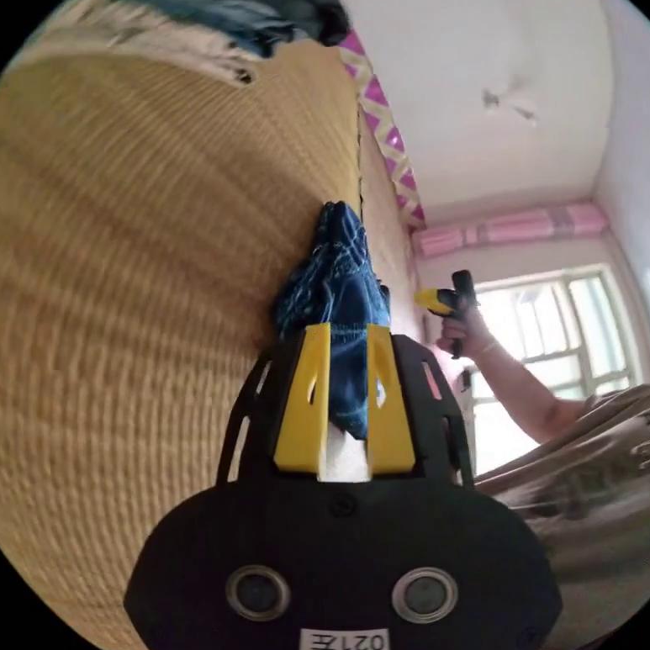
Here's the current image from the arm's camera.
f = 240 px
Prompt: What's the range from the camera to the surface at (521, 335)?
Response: 5.1 feet

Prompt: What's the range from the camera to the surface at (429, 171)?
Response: 4.9 feet

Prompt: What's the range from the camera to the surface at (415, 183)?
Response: 5.4 feet

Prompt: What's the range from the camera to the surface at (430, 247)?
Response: 6.3 feet

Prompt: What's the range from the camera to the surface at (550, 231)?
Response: 4.4 feet

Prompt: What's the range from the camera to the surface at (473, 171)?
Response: 4.6 feet

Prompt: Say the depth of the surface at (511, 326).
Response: 5.3 feet

